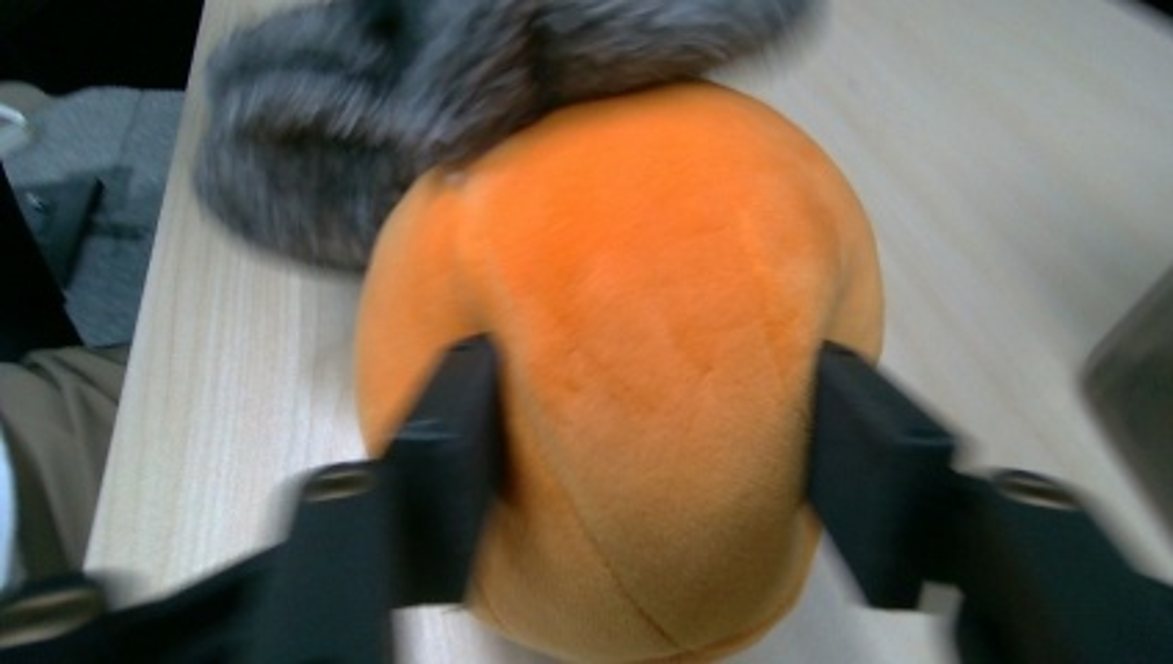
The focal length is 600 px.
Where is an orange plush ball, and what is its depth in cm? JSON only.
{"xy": [645, 242], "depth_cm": 9.0}
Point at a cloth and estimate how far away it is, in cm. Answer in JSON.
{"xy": [62, 385], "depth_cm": 28.0}
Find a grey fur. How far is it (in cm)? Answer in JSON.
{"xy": [352, 103], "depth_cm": 12.5}
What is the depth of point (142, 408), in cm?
18.8
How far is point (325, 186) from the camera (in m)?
0.142
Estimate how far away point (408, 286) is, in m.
0.102
